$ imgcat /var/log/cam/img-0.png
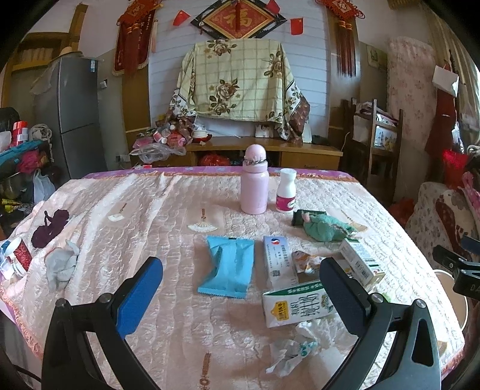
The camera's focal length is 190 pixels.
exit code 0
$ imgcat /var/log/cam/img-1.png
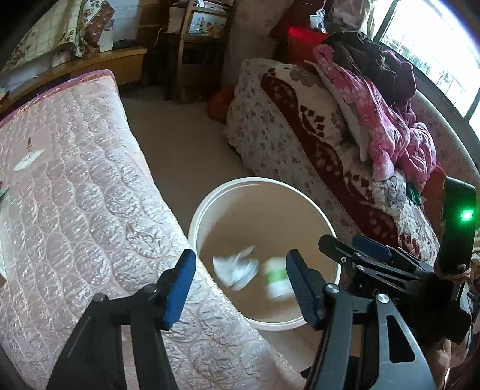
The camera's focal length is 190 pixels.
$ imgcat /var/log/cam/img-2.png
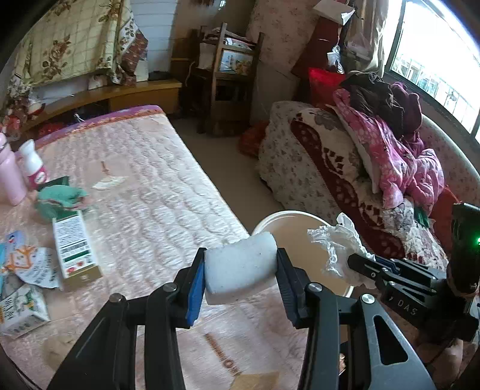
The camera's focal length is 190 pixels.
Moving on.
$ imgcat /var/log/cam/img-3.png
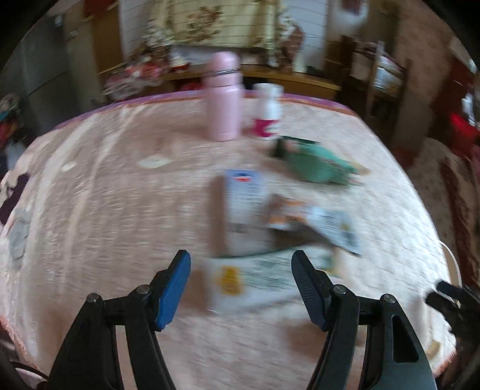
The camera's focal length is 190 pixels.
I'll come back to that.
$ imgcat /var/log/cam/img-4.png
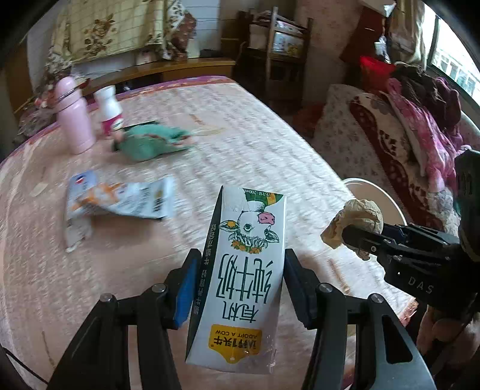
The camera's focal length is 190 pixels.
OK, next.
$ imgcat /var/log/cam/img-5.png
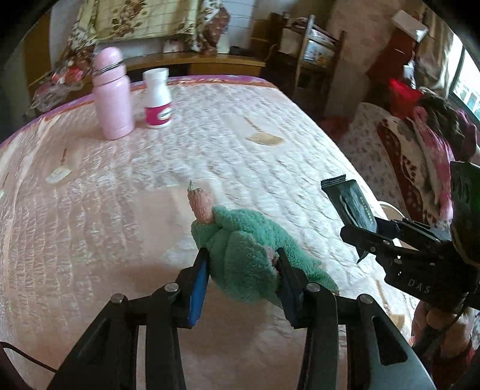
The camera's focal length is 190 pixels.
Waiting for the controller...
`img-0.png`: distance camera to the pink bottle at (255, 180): 41 centimeters
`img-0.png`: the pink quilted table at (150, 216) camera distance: 45 centimeters
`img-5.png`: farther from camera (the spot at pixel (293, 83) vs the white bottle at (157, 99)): The spot at pixel (293, 83)
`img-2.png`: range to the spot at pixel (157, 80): 111 centimeters
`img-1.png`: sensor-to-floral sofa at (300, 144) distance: 54 centimeters
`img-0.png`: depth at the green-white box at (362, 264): 25 centimeters
